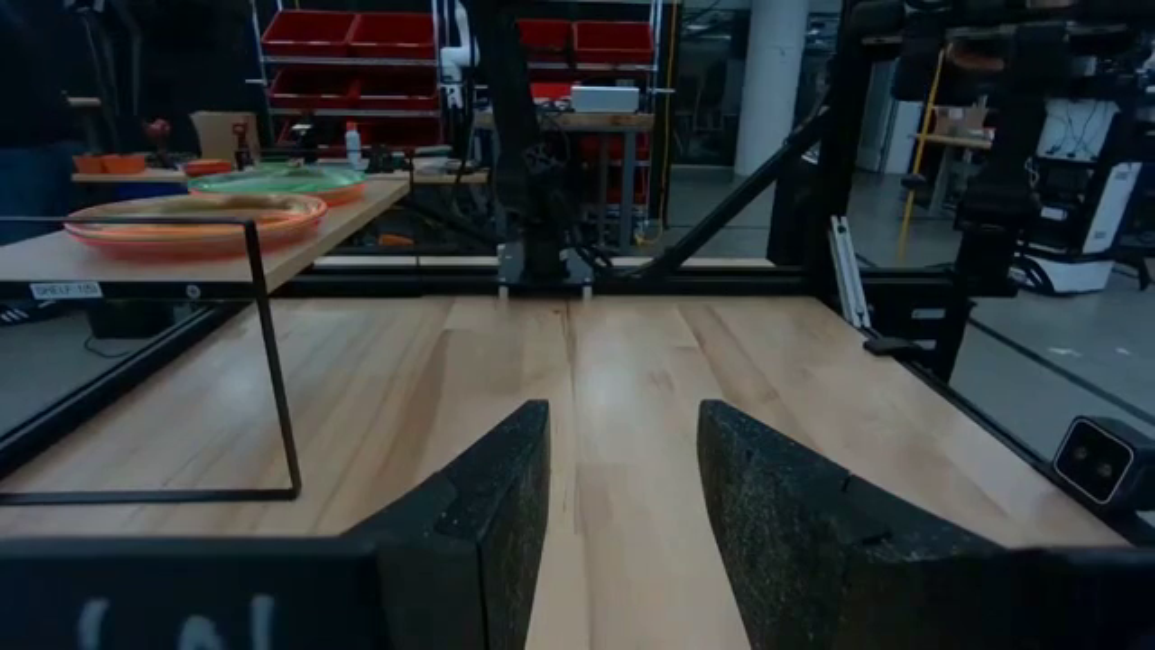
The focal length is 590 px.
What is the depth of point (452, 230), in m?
2.41
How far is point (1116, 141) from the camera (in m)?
3.40
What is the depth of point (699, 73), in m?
4.41
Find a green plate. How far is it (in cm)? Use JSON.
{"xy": [331, 181], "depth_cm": 57.4}
